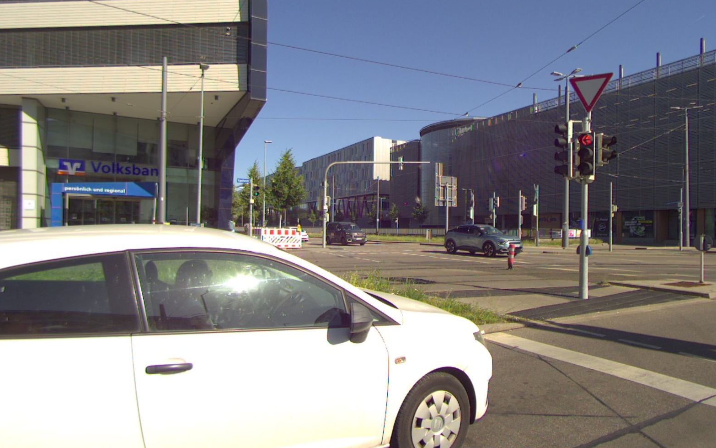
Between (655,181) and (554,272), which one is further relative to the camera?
(655,181)

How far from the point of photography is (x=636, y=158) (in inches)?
2488

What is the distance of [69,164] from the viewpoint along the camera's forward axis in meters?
29.6

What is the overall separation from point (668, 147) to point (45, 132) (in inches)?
2709

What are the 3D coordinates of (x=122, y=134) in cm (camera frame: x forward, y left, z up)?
(3141, 1625, 595)

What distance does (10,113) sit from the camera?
1129 inches

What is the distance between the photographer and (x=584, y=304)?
7893 mm

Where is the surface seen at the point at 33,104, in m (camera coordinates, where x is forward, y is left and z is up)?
(27.15, 19.31, 6.87)

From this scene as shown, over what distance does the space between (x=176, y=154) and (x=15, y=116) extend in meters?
10.7

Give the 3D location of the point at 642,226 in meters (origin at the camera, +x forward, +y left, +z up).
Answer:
(63.02, -40.27, -0.37)

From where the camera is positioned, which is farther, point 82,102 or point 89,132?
point 89,132

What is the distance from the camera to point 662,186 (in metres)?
59.9

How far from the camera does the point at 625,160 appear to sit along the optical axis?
64.6 meters

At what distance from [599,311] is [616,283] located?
12.4 feet

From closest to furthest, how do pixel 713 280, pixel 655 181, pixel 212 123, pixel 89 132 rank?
1. pixel 713 280
2. pixel 89 132
3. pixel 212 123
4. pixel 655 181

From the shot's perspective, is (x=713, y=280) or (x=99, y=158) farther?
(x=99, y=158)

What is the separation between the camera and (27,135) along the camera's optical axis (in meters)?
27.1

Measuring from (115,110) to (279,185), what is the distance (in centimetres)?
1233

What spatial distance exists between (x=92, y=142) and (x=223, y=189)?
8957 mm

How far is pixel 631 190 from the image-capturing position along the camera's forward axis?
6382 centimetres

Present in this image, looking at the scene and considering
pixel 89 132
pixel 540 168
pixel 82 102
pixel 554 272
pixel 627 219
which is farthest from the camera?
pixel 540 168

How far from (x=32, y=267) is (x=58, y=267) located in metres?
0.10

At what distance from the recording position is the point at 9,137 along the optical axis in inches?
1131
